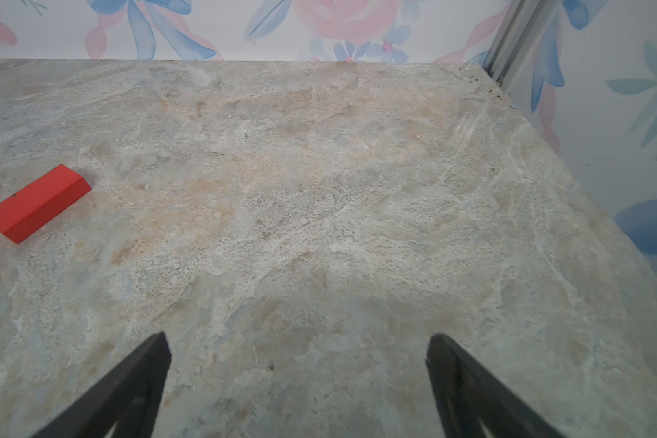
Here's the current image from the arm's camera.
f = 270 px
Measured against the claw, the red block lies left.
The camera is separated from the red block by 20.3 cm.
